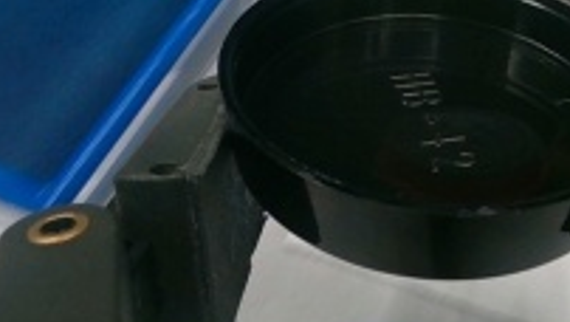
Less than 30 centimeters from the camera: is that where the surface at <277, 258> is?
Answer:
yes
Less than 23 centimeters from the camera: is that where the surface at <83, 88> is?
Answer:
yes
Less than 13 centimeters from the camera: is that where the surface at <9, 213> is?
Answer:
no
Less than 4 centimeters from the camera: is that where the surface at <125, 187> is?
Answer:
no
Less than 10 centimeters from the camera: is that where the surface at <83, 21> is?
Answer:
no
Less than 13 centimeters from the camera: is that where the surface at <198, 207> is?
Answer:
yes
